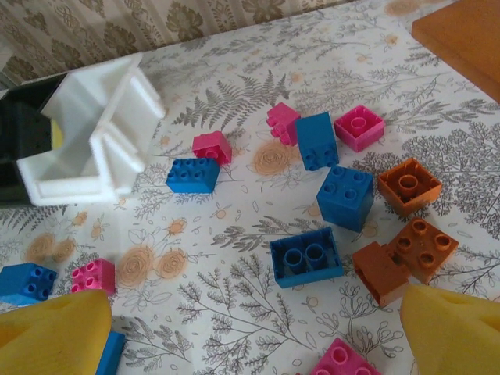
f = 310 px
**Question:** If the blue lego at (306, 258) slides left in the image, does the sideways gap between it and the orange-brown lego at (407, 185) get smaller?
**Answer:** no

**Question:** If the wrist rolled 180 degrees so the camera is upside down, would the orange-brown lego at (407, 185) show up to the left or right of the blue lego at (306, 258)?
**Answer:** left

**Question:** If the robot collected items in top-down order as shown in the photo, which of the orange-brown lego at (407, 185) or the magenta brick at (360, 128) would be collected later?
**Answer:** the orange-brown lego

